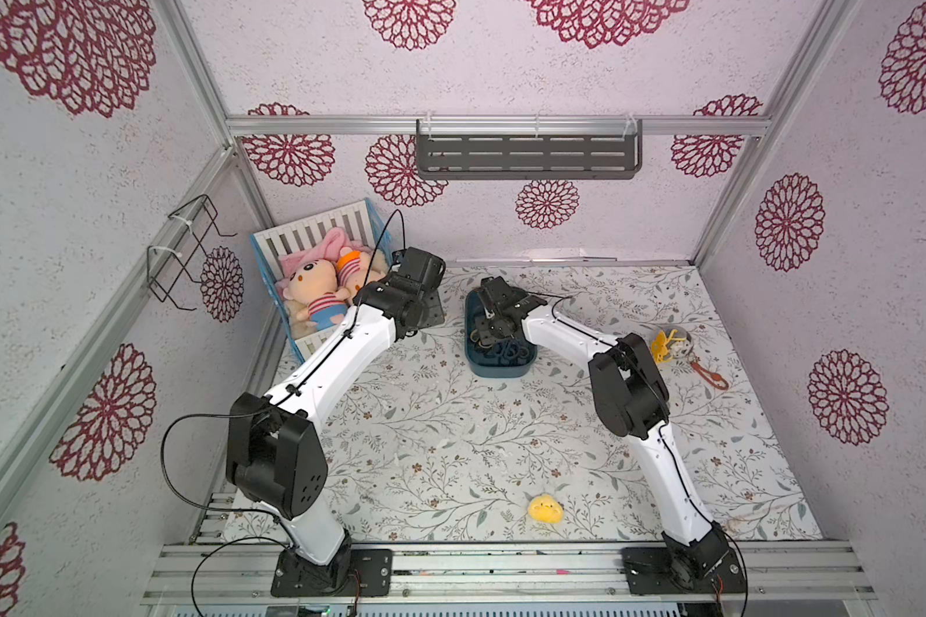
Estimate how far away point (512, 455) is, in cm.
89.1
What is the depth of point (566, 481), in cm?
85.9
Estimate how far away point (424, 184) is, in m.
1.10
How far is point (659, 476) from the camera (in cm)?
63.8
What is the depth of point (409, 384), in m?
1.00
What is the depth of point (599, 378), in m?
0.61
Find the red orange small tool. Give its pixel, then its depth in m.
(711, 377), 1.008 m
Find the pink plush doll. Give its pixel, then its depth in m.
(308, 278), 0.985 m
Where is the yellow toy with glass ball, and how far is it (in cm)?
(670, 344), 98.9 cm
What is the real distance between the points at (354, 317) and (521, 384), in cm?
54.3
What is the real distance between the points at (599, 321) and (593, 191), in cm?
34.2
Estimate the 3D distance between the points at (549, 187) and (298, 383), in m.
0.85
